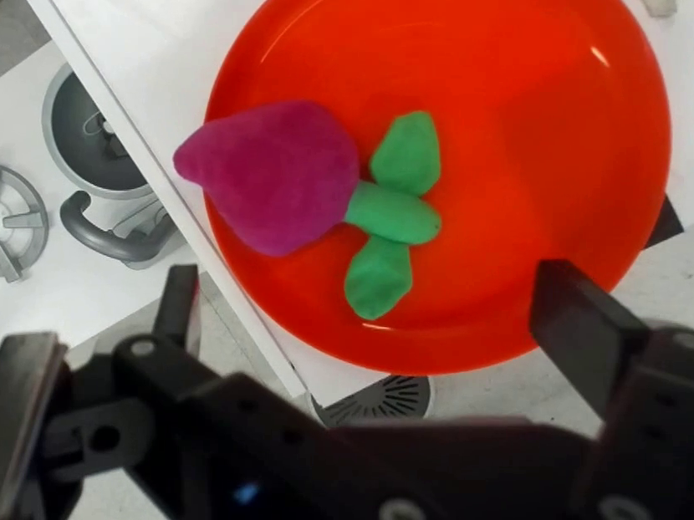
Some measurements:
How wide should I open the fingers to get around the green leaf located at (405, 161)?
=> 0.028 m
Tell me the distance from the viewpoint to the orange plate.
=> 0.251 m
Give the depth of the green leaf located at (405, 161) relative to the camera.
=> 0.256 m
